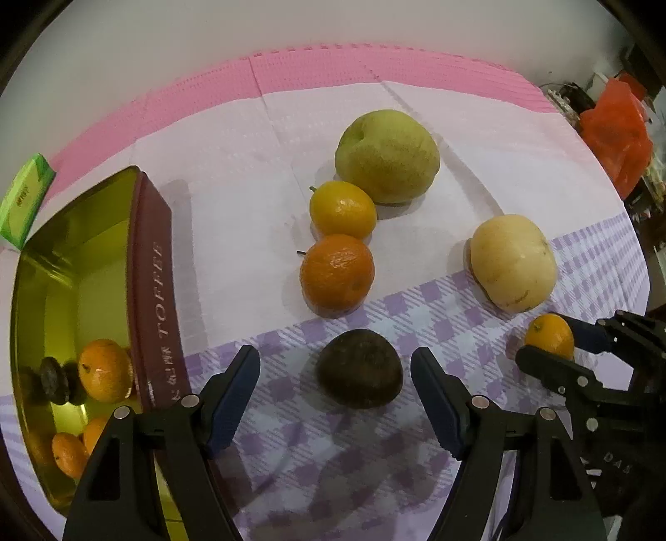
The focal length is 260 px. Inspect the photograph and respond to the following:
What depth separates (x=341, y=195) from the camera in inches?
5.29

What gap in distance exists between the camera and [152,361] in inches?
3.72

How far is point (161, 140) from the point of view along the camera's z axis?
19.1cm

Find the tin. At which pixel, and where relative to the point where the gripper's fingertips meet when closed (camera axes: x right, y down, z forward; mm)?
(156,291), offset (-99, -29, -12)

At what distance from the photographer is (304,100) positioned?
0.706ft

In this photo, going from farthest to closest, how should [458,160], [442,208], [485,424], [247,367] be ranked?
[458,160], [442,208], [247,367], [485,424]

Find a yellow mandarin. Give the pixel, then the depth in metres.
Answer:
(342, 210), 0.133 metres

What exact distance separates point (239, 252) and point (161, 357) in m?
0.081

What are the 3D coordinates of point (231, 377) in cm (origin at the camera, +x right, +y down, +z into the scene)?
(-3.9, 3.5, 8.6)

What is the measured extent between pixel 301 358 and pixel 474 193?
0.618 ft

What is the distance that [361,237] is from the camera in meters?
0.141

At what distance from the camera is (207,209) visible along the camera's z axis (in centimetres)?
16.5

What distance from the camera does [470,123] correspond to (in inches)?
8.94

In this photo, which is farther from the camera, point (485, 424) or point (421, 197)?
point (421, 197)

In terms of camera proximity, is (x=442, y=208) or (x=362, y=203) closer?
(x=362, y=203)

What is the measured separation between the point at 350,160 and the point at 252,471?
190 mm

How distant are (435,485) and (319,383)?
102 millimetres

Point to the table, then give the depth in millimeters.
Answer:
(233, 233), 159 millimeters

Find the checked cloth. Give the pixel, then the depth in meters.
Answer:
[416, 479], 0.114 meters

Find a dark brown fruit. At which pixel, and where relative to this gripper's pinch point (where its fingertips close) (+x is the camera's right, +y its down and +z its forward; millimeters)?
(359, 373), offset (12, 7, -19)

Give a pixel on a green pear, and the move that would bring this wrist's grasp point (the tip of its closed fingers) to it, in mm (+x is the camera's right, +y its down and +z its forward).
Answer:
[387, 156], offset (29, -104, -4)

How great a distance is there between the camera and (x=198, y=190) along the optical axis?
6.69 inches

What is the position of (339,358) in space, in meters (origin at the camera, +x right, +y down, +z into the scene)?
(0.002, 0.035, 0.116)
